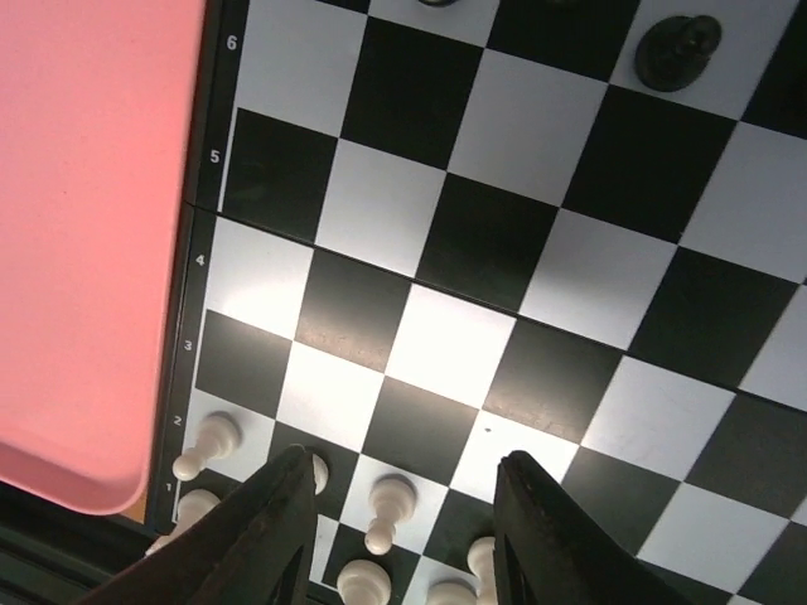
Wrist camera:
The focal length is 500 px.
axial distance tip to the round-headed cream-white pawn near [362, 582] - 42mm.
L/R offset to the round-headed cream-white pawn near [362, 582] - 17mm left.
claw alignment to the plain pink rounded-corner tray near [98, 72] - 102mm left, then 70mm up.
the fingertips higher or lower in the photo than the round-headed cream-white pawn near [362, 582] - Higher.
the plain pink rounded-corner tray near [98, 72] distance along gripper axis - 102mm.
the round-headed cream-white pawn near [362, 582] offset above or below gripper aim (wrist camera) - 93mm down.
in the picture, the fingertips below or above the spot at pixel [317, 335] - Below.
